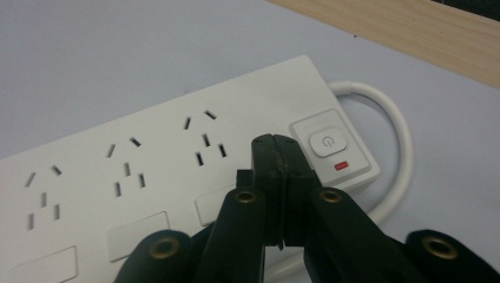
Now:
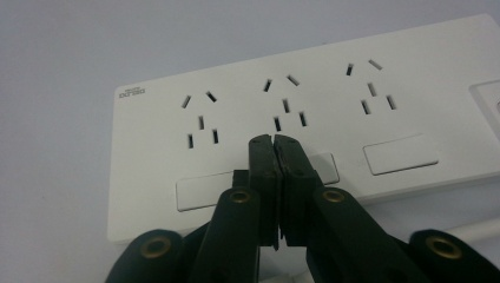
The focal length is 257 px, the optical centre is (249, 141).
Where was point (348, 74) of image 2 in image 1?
[186, 128]
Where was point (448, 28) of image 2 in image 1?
[274, 72]
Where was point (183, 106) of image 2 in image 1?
[26, 185]
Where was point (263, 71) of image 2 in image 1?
[108, 137]
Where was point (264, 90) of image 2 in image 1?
[108, 156]
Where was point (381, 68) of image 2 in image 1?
[215, 118]
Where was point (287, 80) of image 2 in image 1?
[129, 143]
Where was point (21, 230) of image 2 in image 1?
out of view
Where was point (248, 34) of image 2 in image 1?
[115, 92]
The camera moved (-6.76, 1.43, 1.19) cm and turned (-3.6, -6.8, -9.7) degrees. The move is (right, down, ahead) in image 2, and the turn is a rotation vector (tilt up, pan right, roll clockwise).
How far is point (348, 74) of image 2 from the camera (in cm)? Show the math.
Same point in image 1: (186, 128)
Lens distortion: small
Without the rotation = (186, 128) rotated by (3.6, 6.8, 9.7) degrees = (222, 104)
Parallax in x = 222 - 348 = -126 px
Pixels from centre = 222 - 249 = -27 px
Depth = (focal length · move right - pixels from centre · move ahead) / parallax = (257 · (-6.76) - (-27) · 1.19) / (-126) = (-1737.32 - (-32.13)) / (-126) = -1705.19 / (-126) = 13.5 cm
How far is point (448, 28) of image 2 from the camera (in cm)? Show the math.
Same point in image 1: (274, 72)
Lens distortion: small
Without the rotation = (274, 72) rotated by (3.6, 6.8, 9.7) degrees = (319, 61)
Parallax in x = 319 - 448 = -129 px
Pixels from centre = 319 - 249 = 70 px
Depth = (focal length · move right - pixels from centre · move ahead) / parallax = (257 · (-6.76) - 70 · 1.19) / (-129) = (-1737.32 - 83.3) / (-129) = -1820.62 / (-129) = 14.1 cm
